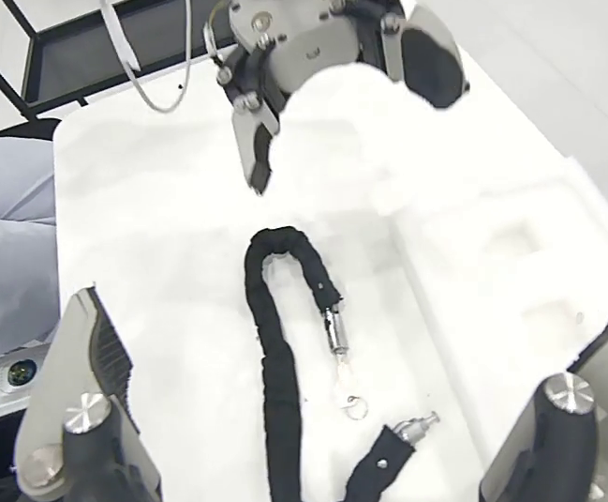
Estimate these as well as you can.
In three-dimensional space, how far apart are the white foam tray at (539, 253) and the metal cylinder at (330, 328)?

21.7 centimetres.

Depth of point (170, 343) from the viewer?

47.7 centimetres.

The white foam tray at (539, 253) — depth?

41.1 centimetres.

How much further away from here is point (599, 11) than the small key at (345, 387)?

104.7 centimetres.

